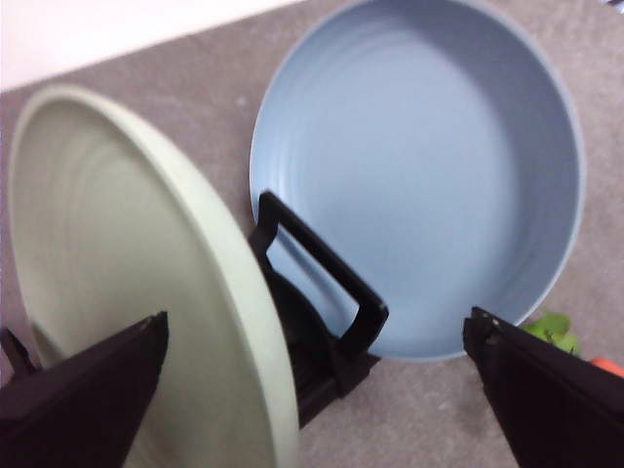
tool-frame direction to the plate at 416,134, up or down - up
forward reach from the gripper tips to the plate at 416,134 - 137 mm
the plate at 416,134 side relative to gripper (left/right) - right
